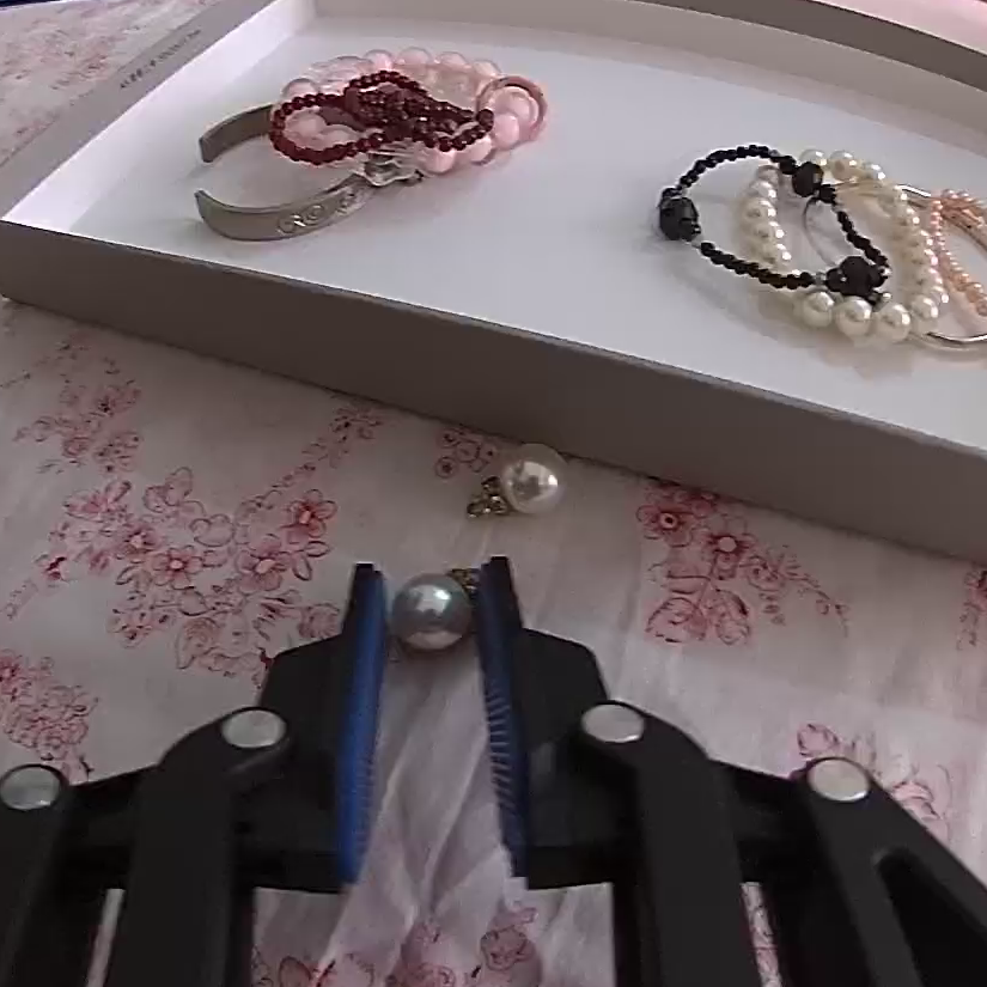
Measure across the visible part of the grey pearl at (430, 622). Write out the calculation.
Physical span ≈ 1.3 cm
Endpoints: (430, 574), (430, 651)
Span in pixels = 651 - 574 = 77 px
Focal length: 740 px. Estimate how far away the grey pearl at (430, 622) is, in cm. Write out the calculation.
Depth = focal length × physical span / span in pixels = 740 × 1.3 / 77 = 12.5 cm
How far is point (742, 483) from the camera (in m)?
0.13
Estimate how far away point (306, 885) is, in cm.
6.3
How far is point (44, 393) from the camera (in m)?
0.17
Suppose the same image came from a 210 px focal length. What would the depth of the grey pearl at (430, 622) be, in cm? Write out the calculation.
Depth = focal length × physical span / span in pixels = 210 × 1.3 / 77 = 3.5 cm
